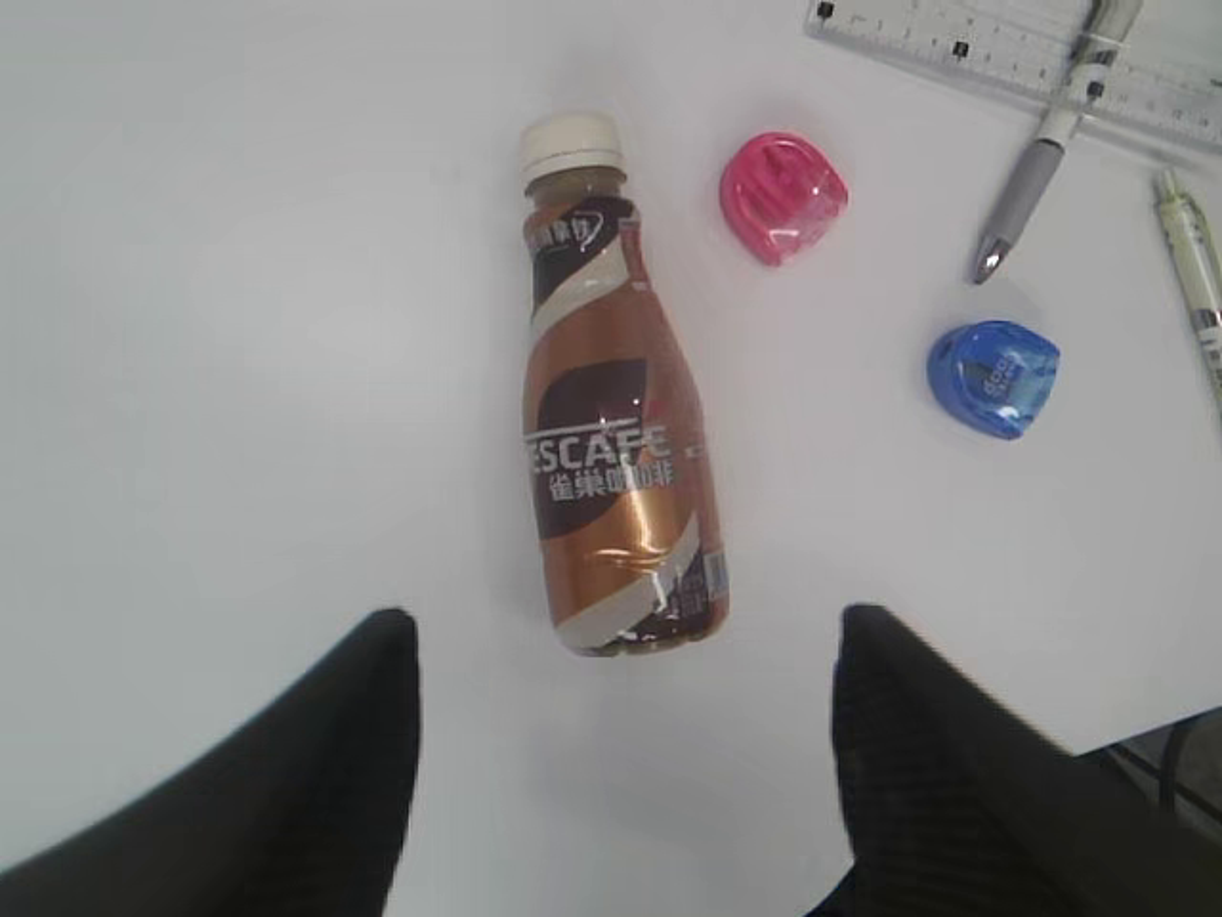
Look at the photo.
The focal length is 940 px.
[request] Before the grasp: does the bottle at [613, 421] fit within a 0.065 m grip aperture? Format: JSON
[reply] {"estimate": true}
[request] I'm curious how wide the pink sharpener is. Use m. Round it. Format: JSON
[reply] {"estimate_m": 0.04}
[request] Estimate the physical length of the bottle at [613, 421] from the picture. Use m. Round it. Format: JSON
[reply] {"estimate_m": 0.16}
